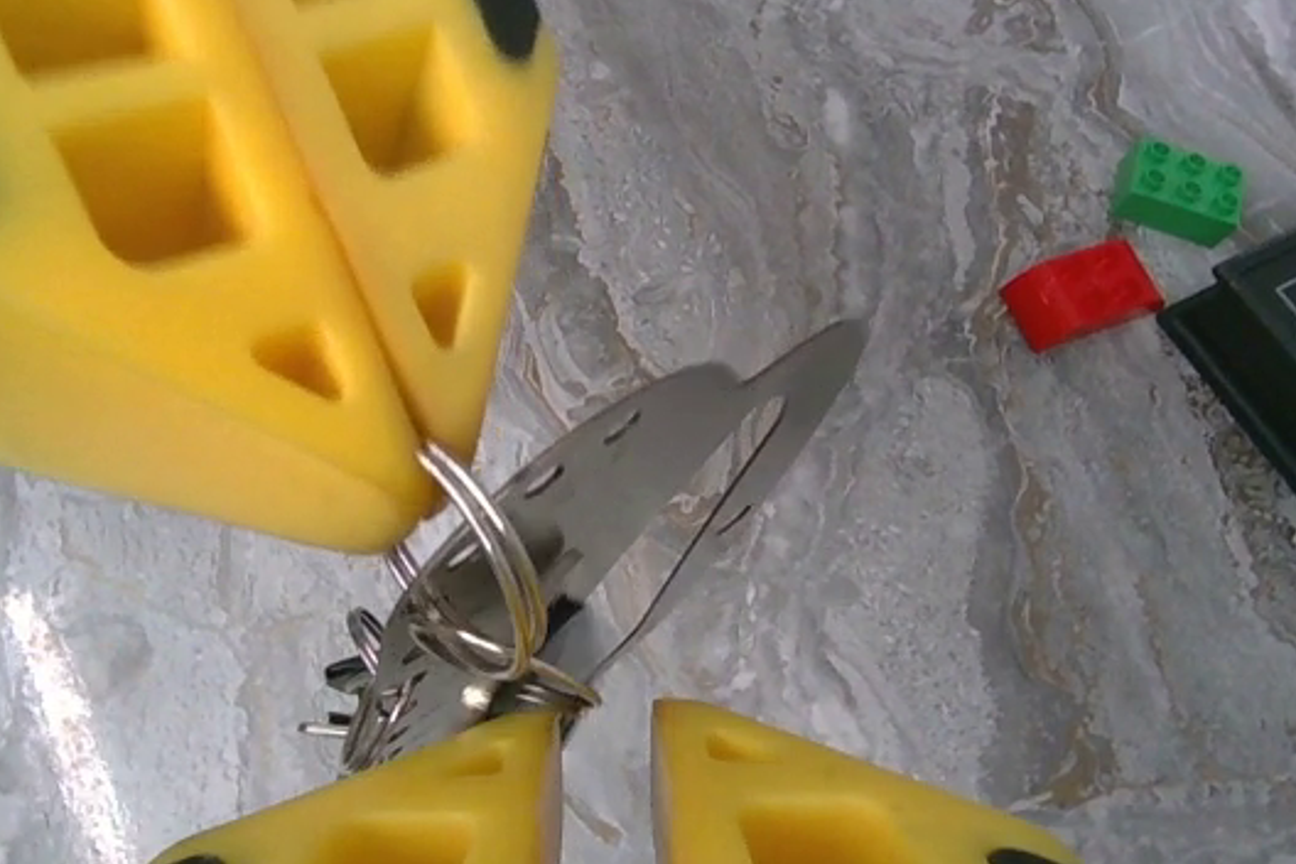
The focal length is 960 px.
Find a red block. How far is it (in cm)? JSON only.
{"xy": [1098, 288], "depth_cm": 39.6}
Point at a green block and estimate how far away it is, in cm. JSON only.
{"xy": [1179, 192], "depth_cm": 41.6}
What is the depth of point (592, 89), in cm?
45.1
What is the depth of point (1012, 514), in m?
0.375
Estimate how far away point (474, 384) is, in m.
0.073
